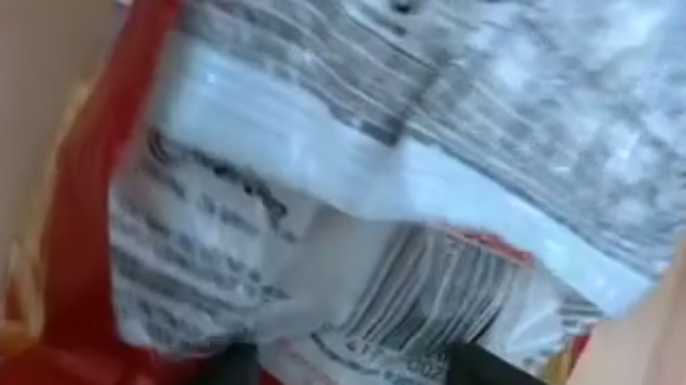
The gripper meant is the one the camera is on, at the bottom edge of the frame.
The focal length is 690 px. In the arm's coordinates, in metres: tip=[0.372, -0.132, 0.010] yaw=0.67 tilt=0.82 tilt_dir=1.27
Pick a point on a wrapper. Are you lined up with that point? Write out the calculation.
Wrapper: at (352, 371)
Spot straight below the gripper: (347, 370)
Offset right in the image ≈ -0.004 m
Offset up in the image ≈ 0.000 m
Image right, in the arm's axes = (cos(yaw), sin(yaw)) = (cos(0.67), sin(0.67)) = (0.784, 0.621)
Image up, in the arm's axes = (-sin(yaw), cos(yaw)) = (-0.621, 0.784)
Move = offset right · image right + offset up · image up = -0.004 · (0.784, 0.621) + 0.000 · (-0.621, 0.784) = (-0.003, -0.002) m
New position = tip + move = (0.372, -0.132) + (-0.003, -0.002) = (0.369, -0.134) m
Length of the move = √((-0.003)² + (-0.002)²) = 0.004 m
Lined up (within 0.02 m)? 0.004 < 0.02, so yes
